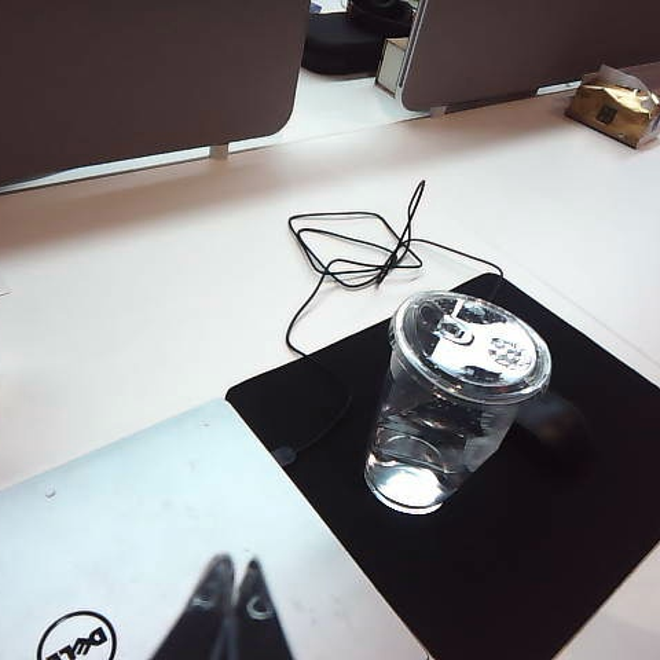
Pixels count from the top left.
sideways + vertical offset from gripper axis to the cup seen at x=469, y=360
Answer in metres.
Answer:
right 0.104, down 0.108
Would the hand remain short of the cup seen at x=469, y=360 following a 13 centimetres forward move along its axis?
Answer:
Yes
